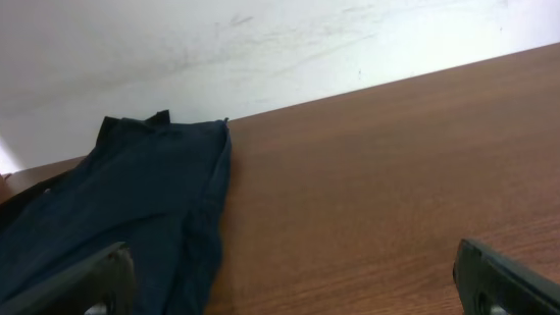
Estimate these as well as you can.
Question: What is the fingertip distance to the navy cloth @ 140,197, in meters?
Answer: 0.322

